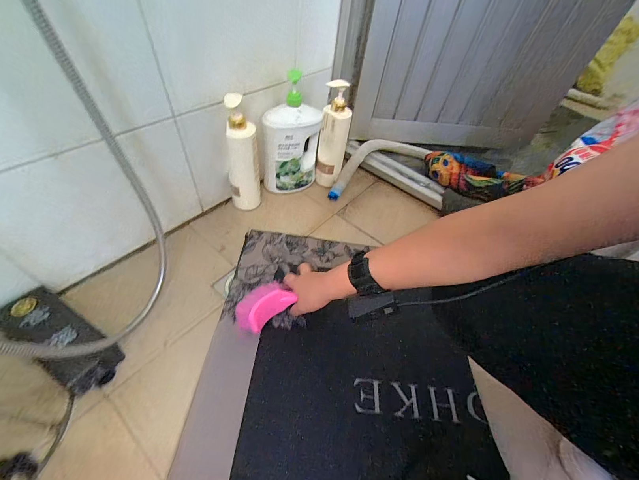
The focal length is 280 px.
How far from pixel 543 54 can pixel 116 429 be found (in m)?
1.401

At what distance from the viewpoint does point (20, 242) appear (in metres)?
0.453

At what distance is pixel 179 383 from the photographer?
0.466m

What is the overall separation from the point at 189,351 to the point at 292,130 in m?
0.517

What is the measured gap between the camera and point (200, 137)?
63.8 cm

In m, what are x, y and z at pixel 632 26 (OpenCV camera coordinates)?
(1.486, -1.013, 1.310)

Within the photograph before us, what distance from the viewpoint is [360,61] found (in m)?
0.890

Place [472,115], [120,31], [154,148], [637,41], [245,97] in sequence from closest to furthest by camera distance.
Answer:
[120,31] → [154,148] → [245,97] → [472,115] → [637,41]

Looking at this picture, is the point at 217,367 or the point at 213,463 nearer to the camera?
the point at 213,463

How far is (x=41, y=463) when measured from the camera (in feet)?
1.264

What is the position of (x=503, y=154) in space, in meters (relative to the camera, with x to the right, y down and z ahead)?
(0.748, -0.350, 1.121)

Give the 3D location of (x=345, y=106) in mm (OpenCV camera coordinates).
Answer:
(65, -330, 684)

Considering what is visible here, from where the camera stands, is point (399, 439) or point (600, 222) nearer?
point (600, 222)

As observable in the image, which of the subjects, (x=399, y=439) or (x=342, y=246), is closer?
(x=399, y=439)

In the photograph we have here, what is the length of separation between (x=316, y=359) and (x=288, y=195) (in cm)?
45.6

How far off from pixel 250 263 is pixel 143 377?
0.278 m

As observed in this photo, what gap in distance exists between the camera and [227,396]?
46.1 cm

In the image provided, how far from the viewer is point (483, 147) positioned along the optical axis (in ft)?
3.497

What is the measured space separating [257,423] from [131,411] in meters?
0.198

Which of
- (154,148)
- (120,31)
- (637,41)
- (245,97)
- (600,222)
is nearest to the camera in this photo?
(600,222)

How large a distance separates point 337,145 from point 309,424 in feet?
2.056

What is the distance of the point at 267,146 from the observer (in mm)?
671

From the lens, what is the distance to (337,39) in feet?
2.569
